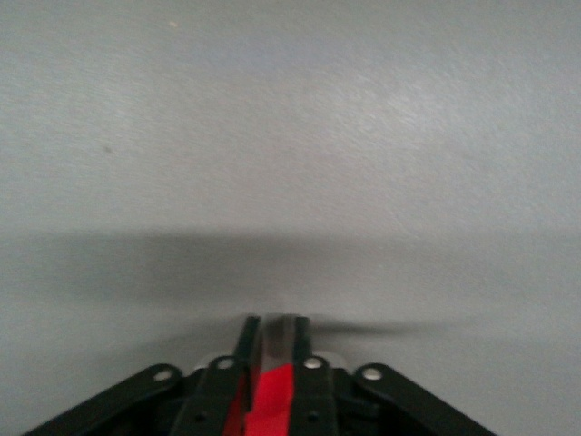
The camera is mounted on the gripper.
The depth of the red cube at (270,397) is 5.7 in.
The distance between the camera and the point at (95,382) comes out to 6.6 in.
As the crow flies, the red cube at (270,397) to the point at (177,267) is 2.8 in.
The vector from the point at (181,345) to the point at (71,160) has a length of 3.9 in.
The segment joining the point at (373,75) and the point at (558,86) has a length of 3.3 in.
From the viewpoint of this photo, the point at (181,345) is 6.6 in away.
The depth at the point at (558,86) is 6.2 in.
